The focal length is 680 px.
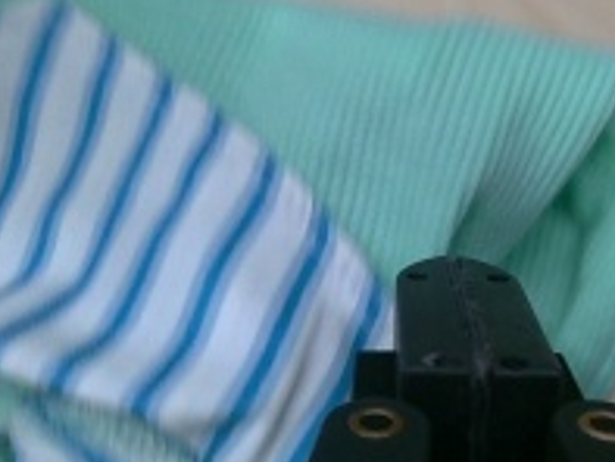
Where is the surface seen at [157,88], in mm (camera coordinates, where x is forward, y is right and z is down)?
(183, -38, -37)

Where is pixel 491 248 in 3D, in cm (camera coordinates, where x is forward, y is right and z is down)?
(14.4, 4.0, 0.4)

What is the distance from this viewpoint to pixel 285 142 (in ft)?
0.55

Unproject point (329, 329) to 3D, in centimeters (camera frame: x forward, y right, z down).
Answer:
(13.4, 0.5, 2.0)

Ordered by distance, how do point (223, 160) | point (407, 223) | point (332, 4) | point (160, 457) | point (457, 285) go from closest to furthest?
point (457, 285), point (160, 457), point (407, 223), point (223, 160), point (332, 4)

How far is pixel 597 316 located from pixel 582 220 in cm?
2.4

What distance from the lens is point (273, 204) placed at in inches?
6.30

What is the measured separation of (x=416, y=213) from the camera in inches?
5.67

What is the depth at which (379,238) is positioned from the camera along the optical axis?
147 mm

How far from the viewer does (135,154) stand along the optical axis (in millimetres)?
177

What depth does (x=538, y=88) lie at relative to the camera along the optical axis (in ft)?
0.46

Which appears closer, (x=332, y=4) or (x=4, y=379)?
(x=4, y=379)

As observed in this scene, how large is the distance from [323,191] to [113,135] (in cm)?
6.0

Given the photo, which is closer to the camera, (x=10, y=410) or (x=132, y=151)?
(x=10, y=410)

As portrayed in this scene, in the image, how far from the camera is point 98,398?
12.9 cm

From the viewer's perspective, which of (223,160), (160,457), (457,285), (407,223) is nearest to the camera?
(457,285)

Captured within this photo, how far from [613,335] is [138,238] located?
0.11 metres

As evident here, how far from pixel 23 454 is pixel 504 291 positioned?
0.09 metres

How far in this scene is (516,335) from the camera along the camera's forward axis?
0.08 metres

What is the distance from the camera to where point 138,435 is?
126mm

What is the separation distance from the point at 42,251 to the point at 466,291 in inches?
4.59

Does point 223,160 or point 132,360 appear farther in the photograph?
point 223,160

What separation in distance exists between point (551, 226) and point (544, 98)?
0.093ft
